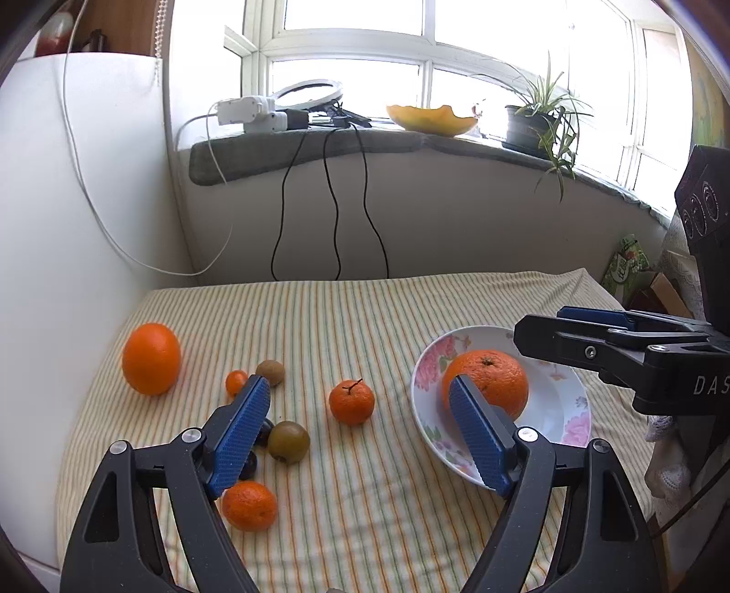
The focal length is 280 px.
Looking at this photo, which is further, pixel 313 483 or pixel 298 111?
pixel 298 111

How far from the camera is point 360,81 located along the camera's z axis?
3.036 feet

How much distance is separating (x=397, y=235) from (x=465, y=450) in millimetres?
424

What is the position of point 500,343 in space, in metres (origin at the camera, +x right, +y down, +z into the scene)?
(0.147, 0.042, 0.265)

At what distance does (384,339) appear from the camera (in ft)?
0.986

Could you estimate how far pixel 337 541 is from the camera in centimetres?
13.8

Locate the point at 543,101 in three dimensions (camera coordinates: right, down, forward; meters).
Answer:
(0.436, -0.478, 0.422)

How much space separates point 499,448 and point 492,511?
155 mm

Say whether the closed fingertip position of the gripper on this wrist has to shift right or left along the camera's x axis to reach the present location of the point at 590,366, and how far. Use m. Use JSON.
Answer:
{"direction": "right", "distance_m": 0.089}

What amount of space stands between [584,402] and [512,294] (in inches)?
8.48

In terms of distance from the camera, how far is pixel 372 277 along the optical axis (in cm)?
57.9

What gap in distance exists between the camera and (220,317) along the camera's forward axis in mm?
315

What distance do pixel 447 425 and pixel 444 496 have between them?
59 mm

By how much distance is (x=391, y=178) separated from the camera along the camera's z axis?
17.96 inches

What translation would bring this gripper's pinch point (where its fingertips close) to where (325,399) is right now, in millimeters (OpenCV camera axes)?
(-30, 52, 108)

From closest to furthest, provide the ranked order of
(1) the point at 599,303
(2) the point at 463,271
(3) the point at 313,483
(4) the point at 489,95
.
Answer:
(3) the point at 313,483
(1) the point at 599,303
(2) the point at 463,271
(4) the point at 489,95

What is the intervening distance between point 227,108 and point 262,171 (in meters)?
0.163

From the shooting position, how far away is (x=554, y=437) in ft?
0.593

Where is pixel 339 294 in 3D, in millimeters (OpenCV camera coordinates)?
(-25, -10, 358)

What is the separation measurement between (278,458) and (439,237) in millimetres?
491

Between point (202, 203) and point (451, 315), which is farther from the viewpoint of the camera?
point (202, 203)

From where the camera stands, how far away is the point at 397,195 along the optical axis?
18.76 inches

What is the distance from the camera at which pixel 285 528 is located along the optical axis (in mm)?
143

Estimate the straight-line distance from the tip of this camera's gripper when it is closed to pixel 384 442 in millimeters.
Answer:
111

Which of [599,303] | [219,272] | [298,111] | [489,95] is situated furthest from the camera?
[489,95]

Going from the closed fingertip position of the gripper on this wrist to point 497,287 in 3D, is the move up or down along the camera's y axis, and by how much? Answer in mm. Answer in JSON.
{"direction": "up", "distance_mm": 58}

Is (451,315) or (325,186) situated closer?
(451,315)
